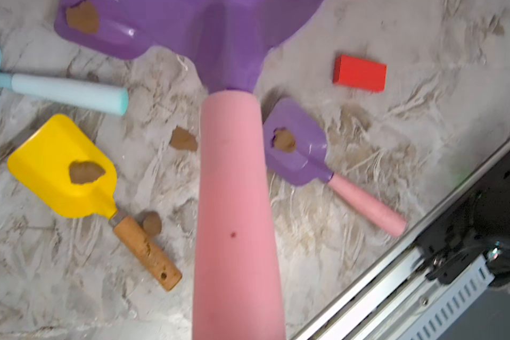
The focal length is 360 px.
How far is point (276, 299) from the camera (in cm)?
8.4
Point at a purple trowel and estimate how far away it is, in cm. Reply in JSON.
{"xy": [299, 165], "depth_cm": 40.4}
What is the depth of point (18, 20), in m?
0.342
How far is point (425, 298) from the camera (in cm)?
45.3
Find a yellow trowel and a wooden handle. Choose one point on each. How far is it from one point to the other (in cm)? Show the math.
Yellow trowel: at (51, 163), depth ~ 33.7 cm
Wooden handle: at (157, 263), depth ~ 34.7 cm
Gap in the image plane ~ 13.3 cm
Depth gap = 34.7 - 33.7 = 1.0 cm
Total distance = sqrt(gap in the image plane**2 + depth gap**2) = sqrt(13.3**2 + 1.0**2) = 13.3 cm
